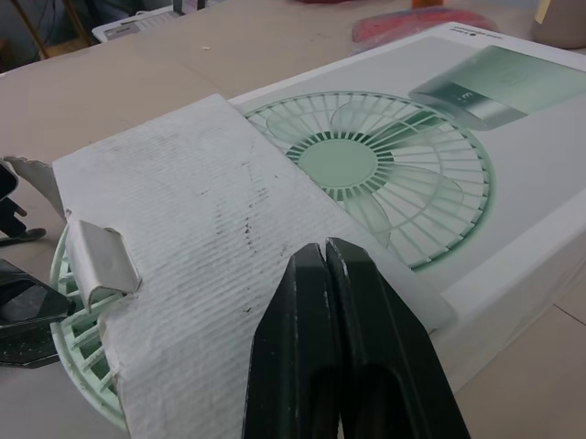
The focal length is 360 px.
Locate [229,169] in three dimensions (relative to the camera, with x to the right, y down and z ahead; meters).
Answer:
(-0.023, -0.020, 0.134)

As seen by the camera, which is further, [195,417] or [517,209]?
[517,209]

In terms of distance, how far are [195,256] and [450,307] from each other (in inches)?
2.89

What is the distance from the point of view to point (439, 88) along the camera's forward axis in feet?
0.55

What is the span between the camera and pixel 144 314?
10.3 centimetres

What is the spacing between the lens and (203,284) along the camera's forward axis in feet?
0.33

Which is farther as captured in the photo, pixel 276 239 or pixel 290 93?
pixel 290 93

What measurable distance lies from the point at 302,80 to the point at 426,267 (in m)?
0.13

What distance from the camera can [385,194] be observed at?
12.5cm

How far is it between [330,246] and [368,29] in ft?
1.21

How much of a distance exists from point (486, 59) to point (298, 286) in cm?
17.7

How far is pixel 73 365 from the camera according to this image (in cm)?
10.9

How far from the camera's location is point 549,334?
0.519ft

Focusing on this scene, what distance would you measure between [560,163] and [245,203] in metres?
0.11

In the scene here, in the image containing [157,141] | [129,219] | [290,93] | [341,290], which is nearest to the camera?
[341,290]

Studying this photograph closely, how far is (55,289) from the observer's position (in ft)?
0.40

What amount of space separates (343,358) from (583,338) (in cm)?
15.4

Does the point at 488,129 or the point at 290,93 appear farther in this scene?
the point at 290,93

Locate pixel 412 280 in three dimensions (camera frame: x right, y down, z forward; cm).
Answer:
(3.5, 1.7, 10.3)

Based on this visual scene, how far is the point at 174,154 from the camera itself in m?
0.14

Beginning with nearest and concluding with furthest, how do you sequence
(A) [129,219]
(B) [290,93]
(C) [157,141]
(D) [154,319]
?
(D) [154,319], (A) [129,219], (C) [157,141], (B) [290,93]

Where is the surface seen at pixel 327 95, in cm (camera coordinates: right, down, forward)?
(1.8, -6.2, 17.6)

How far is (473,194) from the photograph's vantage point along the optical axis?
11.9 cm
